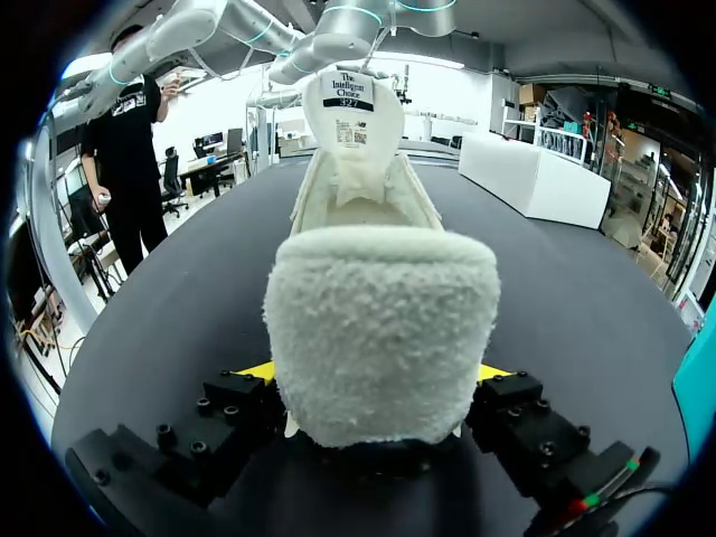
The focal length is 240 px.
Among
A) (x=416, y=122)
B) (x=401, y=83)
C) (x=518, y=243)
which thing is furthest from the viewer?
(x=416, y=122)

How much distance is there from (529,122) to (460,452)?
15.256 feet

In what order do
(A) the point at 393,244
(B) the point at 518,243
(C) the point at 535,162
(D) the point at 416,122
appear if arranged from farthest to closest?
1. (D) the point at 416,122
2. (C) the point at 535,162
3. (B) the point at 518,243
4. (A) the point at 393,244

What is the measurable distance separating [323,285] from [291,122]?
14.932ft

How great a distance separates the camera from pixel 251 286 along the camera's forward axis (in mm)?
201

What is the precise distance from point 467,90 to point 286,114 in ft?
11.231

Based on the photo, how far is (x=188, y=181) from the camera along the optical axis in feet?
10.561

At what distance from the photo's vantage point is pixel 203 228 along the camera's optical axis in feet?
1.036

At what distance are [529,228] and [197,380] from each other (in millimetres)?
486

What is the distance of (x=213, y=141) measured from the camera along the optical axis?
3.467 m

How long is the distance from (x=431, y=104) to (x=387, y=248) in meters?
4.707

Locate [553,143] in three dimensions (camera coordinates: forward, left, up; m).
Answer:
(2.341, -2.681, 1.978)

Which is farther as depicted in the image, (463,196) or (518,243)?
(463,196)

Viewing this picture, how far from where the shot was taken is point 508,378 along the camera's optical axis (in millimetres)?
74

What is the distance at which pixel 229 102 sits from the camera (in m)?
3.061

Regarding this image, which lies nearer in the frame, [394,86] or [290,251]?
[290,251]

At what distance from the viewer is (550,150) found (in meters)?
2.444

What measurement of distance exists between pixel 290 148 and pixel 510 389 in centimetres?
437.9

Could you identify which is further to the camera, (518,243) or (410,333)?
(518,243)

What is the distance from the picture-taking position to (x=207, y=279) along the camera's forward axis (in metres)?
0.208

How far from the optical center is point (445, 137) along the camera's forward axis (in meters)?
3.400

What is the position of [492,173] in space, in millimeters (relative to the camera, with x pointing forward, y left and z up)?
(483, -288, 247)

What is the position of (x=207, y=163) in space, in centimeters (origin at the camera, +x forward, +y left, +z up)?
(130.8, 127.6, 85.2)
